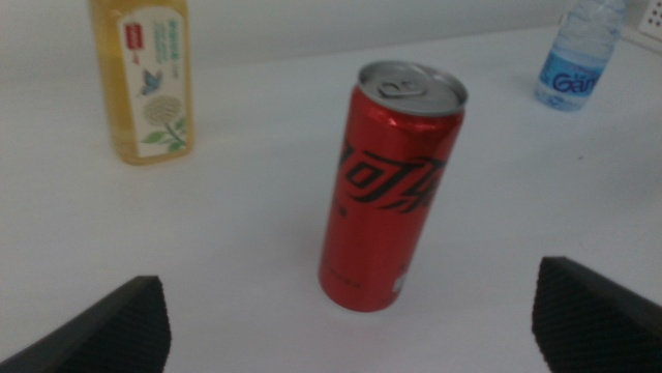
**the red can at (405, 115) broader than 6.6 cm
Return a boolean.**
False

